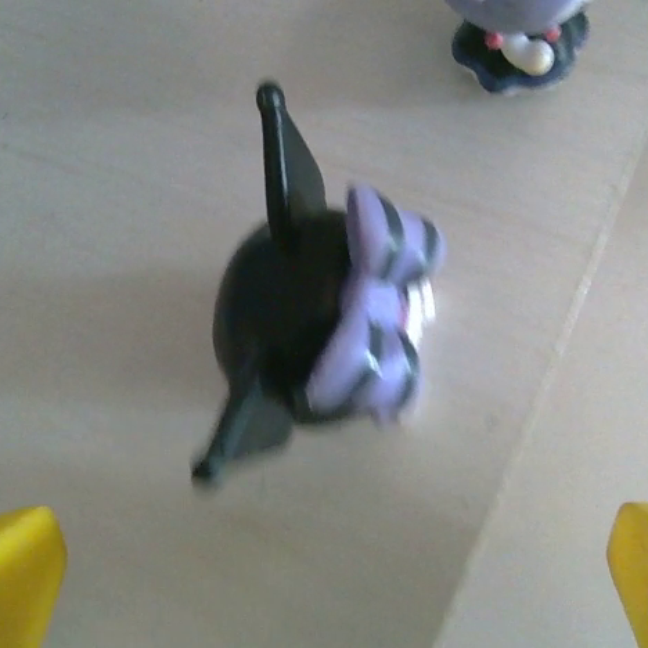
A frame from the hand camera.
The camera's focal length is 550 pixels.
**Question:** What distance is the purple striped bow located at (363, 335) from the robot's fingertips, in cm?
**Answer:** 4.1 cm

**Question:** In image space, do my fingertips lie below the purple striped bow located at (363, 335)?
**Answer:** yes

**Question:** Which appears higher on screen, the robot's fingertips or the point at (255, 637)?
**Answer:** the robot's fingertips

